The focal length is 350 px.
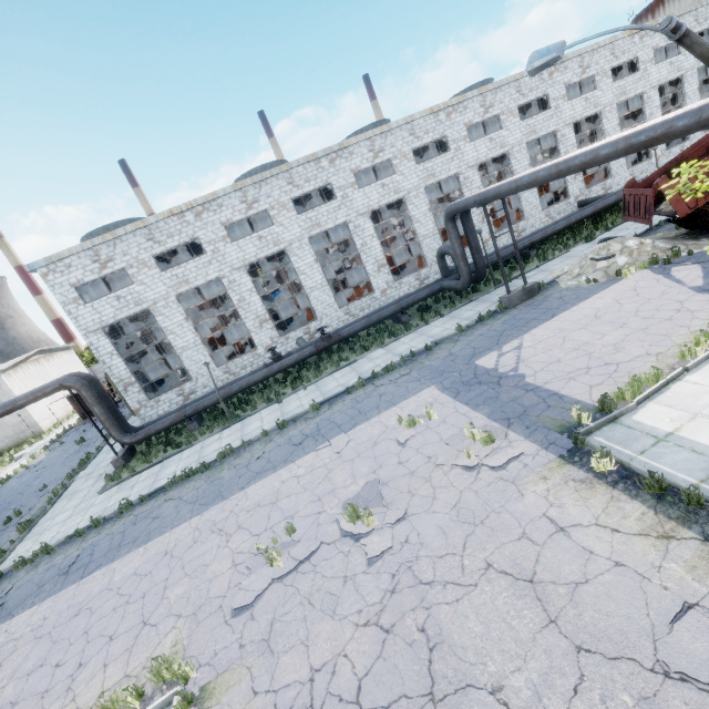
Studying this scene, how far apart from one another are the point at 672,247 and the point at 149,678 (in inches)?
819

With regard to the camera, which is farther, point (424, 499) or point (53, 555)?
point (53, 555)

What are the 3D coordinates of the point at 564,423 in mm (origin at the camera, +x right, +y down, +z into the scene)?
(4955, 1634, 8367)

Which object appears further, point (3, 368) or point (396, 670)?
point (3, 368)

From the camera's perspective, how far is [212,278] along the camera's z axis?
2202 cm

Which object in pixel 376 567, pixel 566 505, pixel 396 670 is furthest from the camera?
pixel 376 567

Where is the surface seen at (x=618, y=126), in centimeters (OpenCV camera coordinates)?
(2116, -1823, 2839)

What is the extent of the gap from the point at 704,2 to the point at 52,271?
2010 inches

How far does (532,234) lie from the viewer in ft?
79.0

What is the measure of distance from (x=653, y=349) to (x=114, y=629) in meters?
15.1

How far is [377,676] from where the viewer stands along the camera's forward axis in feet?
17.1

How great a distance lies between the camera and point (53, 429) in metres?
39.1

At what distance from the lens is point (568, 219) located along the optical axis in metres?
23.5

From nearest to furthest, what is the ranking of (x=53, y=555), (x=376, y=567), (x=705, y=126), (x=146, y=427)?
(x=376, y=567), (x=705, y=126), (x=53, y=555), (x=146, y=427)

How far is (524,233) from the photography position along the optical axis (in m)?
27.8

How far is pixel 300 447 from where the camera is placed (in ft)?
41.4

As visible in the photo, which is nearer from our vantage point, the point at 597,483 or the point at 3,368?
the point at 597,483

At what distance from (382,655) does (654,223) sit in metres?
24.4

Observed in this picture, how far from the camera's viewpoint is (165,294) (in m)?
21.4

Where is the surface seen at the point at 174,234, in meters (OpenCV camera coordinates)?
(-10.66, -7.12, 20.98)

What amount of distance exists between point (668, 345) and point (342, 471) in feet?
31.0

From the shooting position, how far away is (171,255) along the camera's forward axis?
3166 cm

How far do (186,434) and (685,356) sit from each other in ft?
64.5
